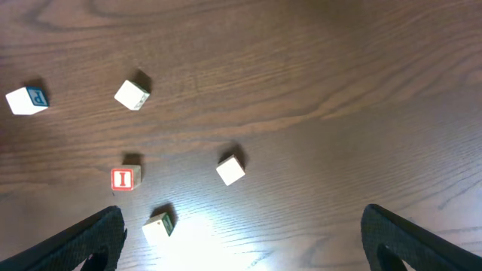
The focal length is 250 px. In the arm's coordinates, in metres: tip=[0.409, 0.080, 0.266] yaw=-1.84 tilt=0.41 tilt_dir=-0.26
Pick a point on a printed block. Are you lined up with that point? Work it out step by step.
Printed block: at (126, 177)
Where the gripper would land: (240, 154)
Error right in the picture ~ -0.160 m
Error up in the picture ~ -0.031 m
Picture right, in the arm's axes = (cos(yaw), sin(yaw)) = (cos(-1.84), sin(-1.84)) = (-0.266, -0.964)
Picture up, in the arm's axes = (-sin(yaw), cos(yaw)) = (0.964, -0.266)
Move = error right * picture right + error up * picture up = -0.160 * (-0.266, -0.964) + (-0.031) * (0.964, -0.266) = (0.013, 0.162) m
Target = tip + move = (0.409, 0.080) + (0.013, 0.162) = (0.422, 0.242) m
Distance to move = sqrt(0.013**2 + 0.162**2) = 0.163 m
Lined up (within 0.02 m)? 0.163 >= 0.02, so no
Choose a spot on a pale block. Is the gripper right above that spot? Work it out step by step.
Pale block: at (230, 169)
Where the gripper would land: (240, 154)
Error right in the picture ~ -0.013 m
Error up in the picture ~ -0.019 m
Picture right, in the arm's axes = (cos(yaw), sin(yaw)) = (cos(-1.84), sin(-1.84)) = (-0.266, -0.964)
Picture up, in the arm's axes = (-sin(yaw), cos(yaw)) = (0.964, -0.266)
Move = error right * picture right + error up * picture up = -0.013 * (-0.266, -0.964) + (-0.019) * (0.964, -0.266) = (-0.015, 0.018) m
Target = tip + move = (0.409, 0.080) + (-0.015, 0.018) = (0.394, 0.098) m
Distance to move = sqrt((-0.015)**2 + 0.018**2) = 0.023 m
Lined up (within 0.02 m)? 0.023 >= 0.02, so no
